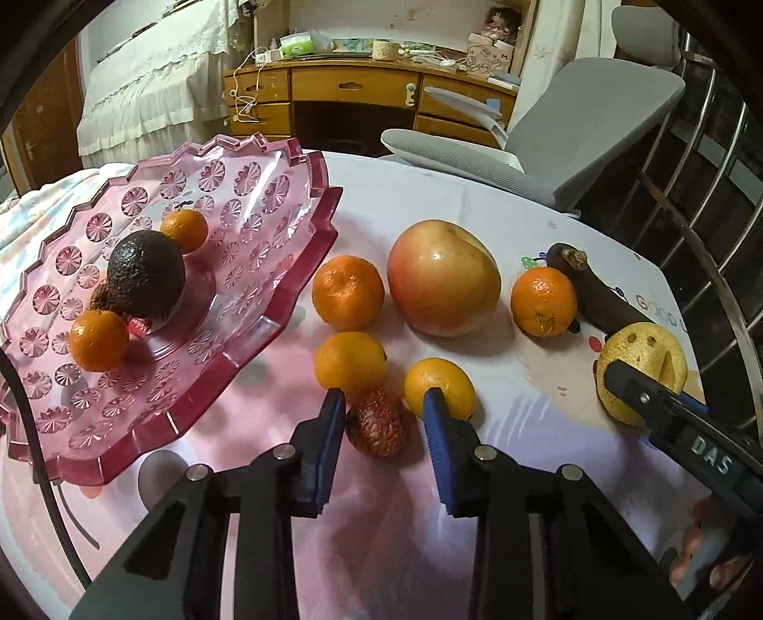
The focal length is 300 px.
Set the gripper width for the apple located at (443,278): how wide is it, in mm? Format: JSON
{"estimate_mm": 56}

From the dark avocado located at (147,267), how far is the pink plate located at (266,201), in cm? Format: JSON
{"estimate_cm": 9.2}

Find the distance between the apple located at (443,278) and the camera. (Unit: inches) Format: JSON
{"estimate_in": 5.2}

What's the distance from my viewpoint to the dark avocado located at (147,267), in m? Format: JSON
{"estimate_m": 0.127}

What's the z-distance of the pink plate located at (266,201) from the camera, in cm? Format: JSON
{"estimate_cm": 18.0}

